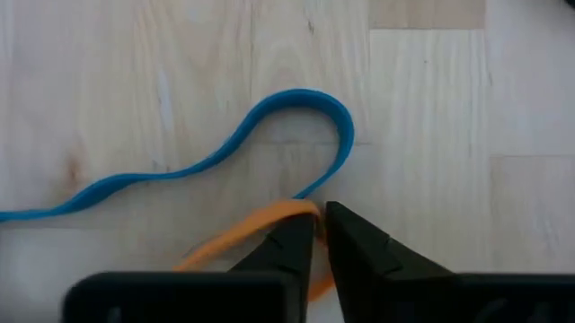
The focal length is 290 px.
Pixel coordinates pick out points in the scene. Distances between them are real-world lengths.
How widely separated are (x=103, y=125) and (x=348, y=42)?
9.7cm

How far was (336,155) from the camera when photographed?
0.108 metres

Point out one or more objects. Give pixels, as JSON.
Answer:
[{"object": "blue band", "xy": [256, 115]}, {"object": "orange band", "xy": [243, 235]}]

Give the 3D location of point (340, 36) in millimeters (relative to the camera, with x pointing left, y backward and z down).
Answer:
(-20, -110, -49)

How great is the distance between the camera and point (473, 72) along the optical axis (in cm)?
11.1

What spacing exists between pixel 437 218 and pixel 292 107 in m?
0.068

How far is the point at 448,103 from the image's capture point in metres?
0.110

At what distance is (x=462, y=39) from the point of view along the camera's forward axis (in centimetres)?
11.1

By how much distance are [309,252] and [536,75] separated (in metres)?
0.114

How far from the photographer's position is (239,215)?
0.348 ft

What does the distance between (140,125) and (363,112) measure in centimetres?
8.3

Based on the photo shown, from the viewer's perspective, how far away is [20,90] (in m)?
0.107

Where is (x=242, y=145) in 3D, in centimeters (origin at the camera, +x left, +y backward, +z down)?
(1.7, -10.7, -0.6)

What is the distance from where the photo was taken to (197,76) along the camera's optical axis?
108mm

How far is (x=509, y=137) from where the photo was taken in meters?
0.110
